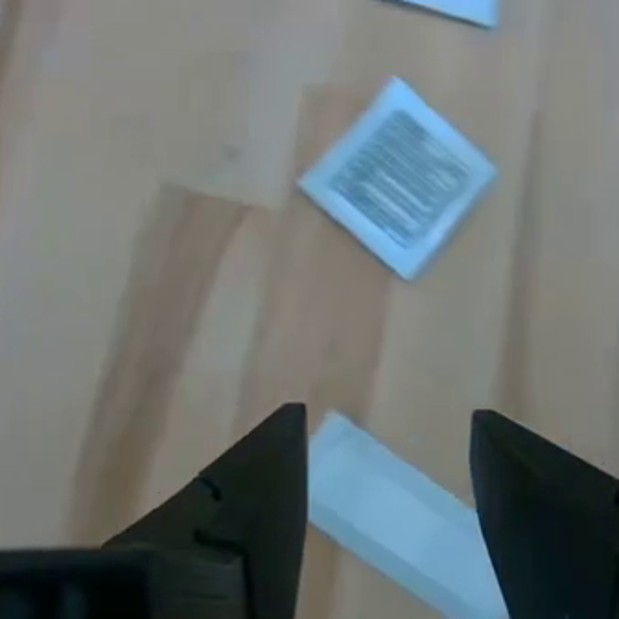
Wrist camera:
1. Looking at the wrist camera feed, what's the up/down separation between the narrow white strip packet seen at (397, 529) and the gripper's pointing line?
In the wrist view, the vertical jog that puts the tool tip in line with the narrow white strip packet seen at (397, 529) is 7.5 cm down.
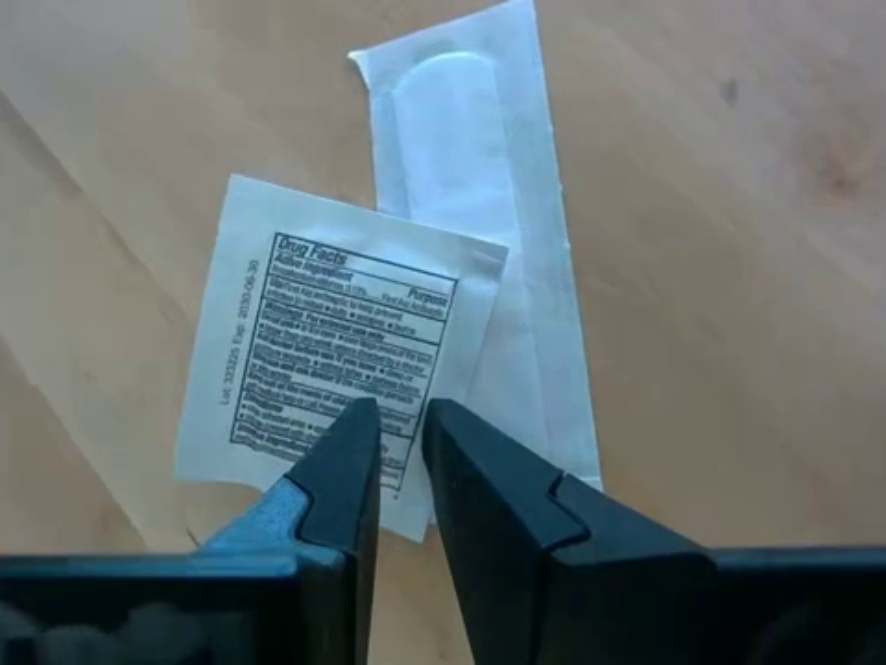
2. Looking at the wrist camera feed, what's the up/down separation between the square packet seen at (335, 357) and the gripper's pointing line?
In the wrist view, the vertical jog that puts the tool tip in line with the square packet seen at (335, 357) is 1.3 cm up.
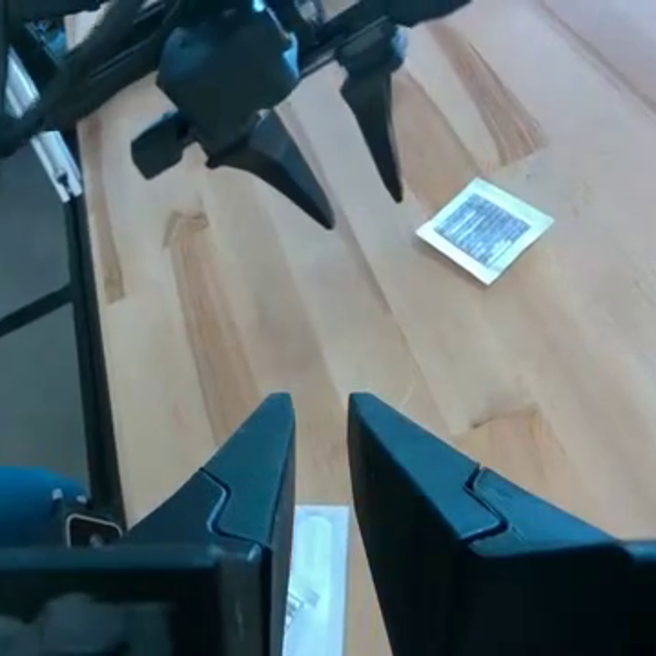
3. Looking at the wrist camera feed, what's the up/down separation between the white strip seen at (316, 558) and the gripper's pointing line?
In the wrist view, the vertical jog that puts the tool tip in line with the white strip seen at (316, 558) is 15.3 cm down.
